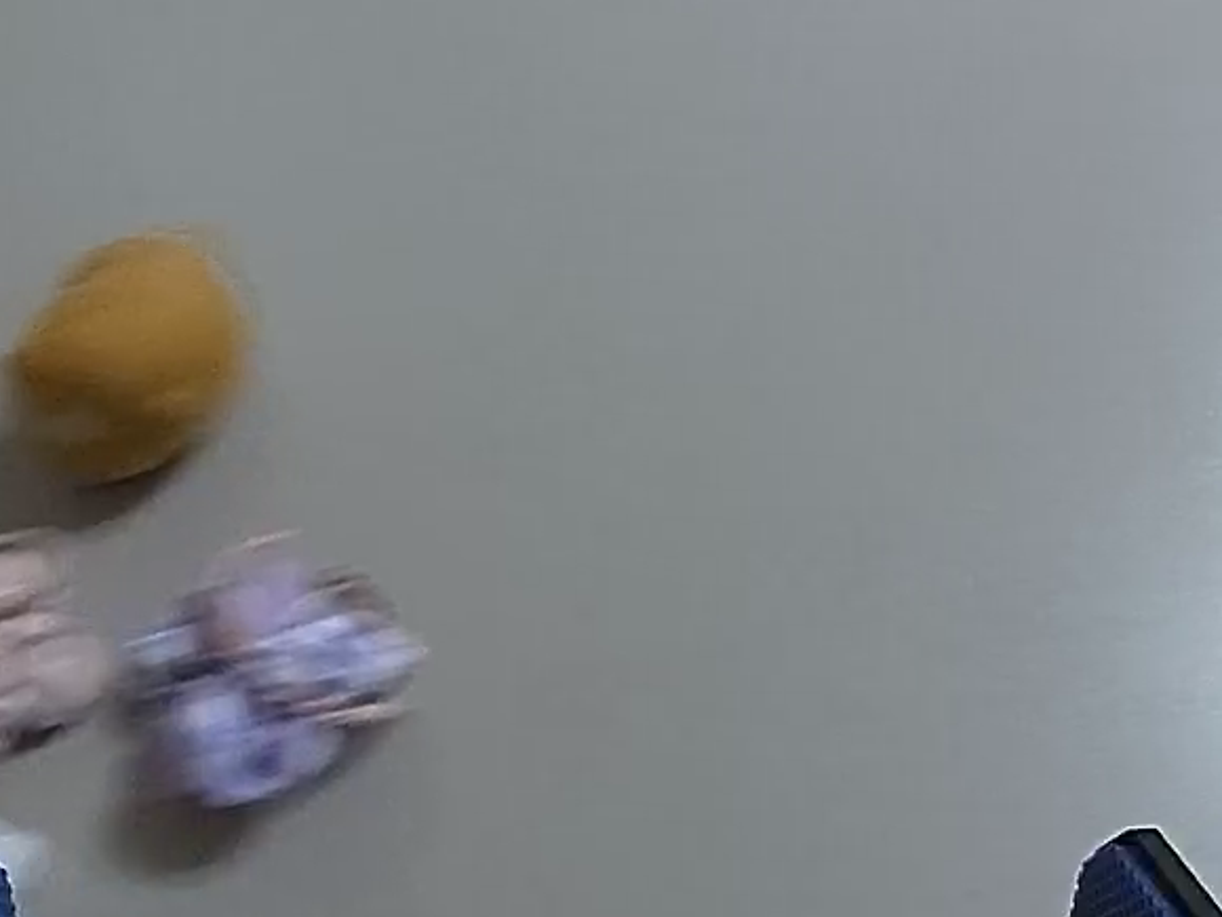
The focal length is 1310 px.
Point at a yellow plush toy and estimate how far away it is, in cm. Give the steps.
Location: (131, 357)
Edges: (47, 452), (213, 262)
Size in the image = √((213 - 47)² + (452 - 262)²) = 252 px
Actual size ≈ 4.1 cm
Depth = focal length · actual size / size in the image = 1310 · 4.1 / 252 = 21.3 cm
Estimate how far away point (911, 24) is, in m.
0.276
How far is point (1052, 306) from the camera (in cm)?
22.6
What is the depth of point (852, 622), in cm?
19.3
